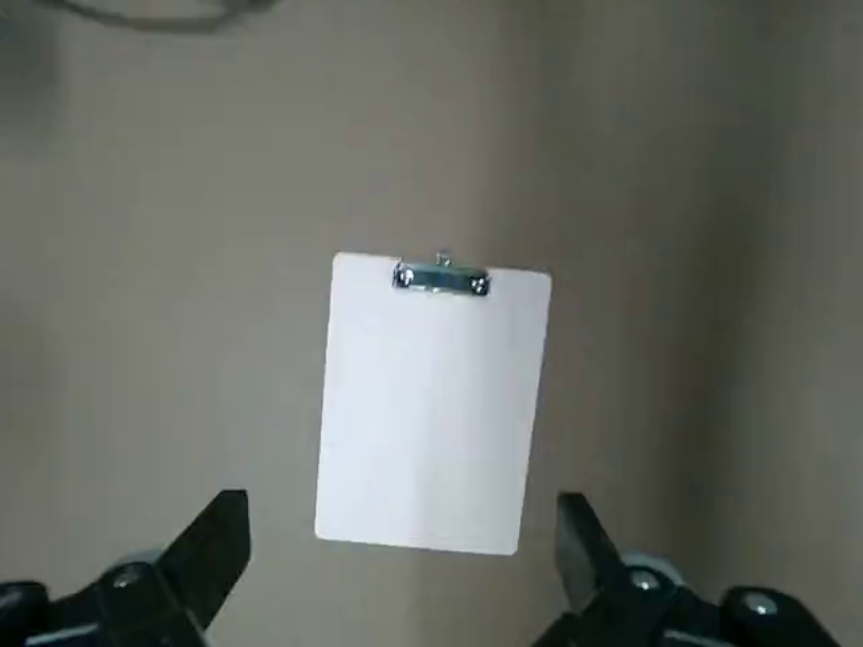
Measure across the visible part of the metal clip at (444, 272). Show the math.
Physical size ~ 9.3 cm
Edges: (396, 268), (488, 277)
Size in the image = sqrt((488 - 396)**2 + (277 - 268)**2) = 92 px
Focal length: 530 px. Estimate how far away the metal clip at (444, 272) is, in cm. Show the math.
Depth = focal length * physical size / size in the image = 530 * 9.3 / 92 = 53.6 cm
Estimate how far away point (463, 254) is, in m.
0.527
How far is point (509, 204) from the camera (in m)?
0.521
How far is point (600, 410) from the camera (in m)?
0.550
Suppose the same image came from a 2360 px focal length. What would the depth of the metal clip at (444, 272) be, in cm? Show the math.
Depth = focal length * physical size / size in the image = 2360 * 9.3 / 92 = 238.6 cm
